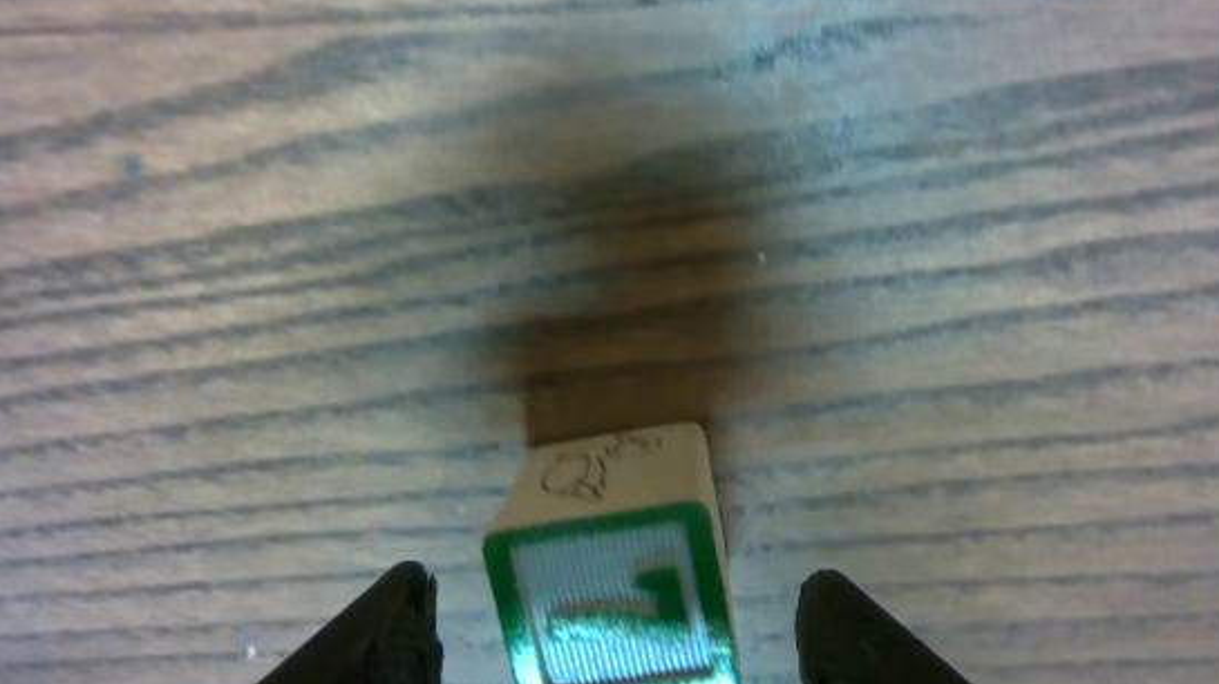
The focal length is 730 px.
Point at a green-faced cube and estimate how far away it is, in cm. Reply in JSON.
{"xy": [605, 553], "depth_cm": 9.1}
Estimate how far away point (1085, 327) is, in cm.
11.3
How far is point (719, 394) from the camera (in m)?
0.118
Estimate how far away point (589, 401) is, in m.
0.119
